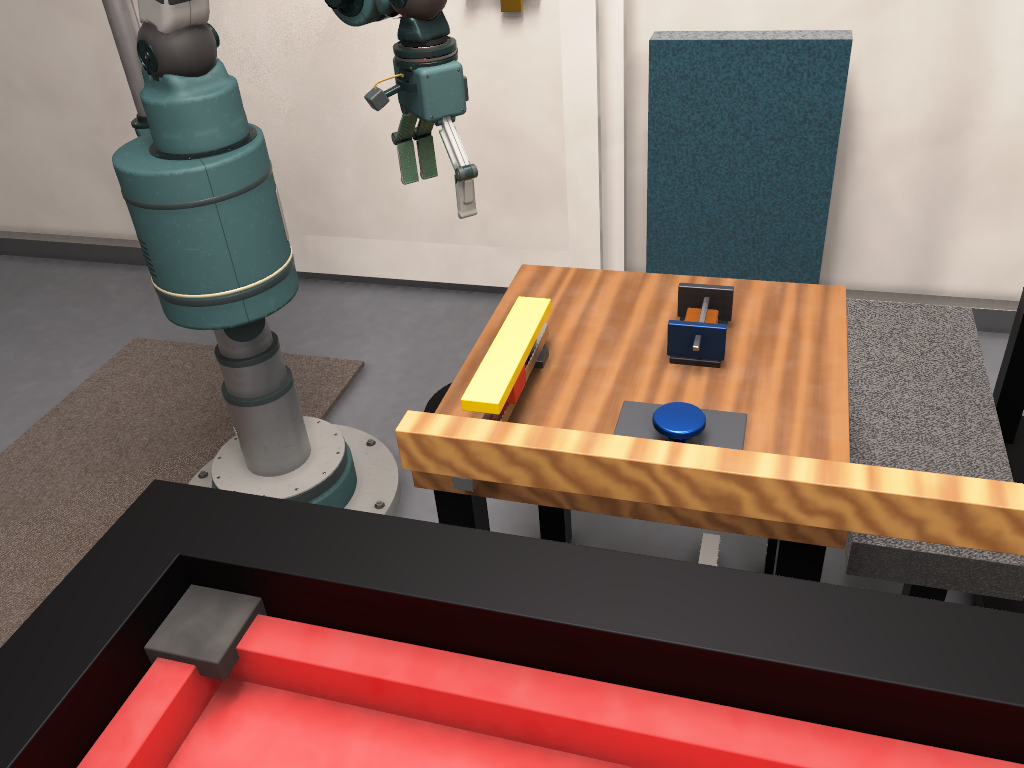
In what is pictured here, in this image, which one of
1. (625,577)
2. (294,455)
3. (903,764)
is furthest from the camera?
(294,455)

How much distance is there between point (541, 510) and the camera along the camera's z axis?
2000 millimetres

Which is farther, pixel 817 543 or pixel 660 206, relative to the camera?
pixel 660 206

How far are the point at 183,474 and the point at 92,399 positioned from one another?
1.823ft

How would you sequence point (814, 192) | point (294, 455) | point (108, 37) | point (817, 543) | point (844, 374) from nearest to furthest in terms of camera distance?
point (817, 543) < point (844, 374) < point (294, 455) < point (814, 192) < point (108, 37)

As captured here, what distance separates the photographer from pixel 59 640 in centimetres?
74.3

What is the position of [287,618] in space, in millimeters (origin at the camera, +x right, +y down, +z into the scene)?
(-209, 218, 826)

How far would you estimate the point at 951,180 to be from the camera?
2.528 meters

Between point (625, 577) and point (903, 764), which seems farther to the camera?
point (625, 577)

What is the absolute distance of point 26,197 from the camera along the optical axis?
356.2cm

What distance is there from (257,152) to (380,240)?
135.9 cm

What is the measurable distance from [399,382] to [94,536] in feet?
3.071

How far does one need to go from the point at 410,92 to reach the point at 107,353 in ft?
6.941

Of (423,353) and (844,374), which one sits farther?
(423,353)

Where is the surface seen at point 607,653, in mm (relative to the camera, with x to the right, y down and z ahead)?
(78, 220, 724)

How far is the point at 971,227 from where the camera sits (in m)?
2.587

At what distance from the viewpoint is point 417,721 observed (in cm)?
76.9

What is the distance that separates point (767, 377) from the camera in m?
1.369

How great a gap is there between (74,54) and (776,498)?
3119 millimetres

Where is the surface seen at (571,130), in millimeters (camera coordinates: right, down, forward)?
(178, -758, 2657)

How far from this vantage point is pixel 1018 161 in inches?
96.46

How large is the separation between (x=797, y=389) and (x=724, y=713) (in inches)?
29.00

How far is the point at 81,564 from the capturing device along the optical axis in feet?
2.675
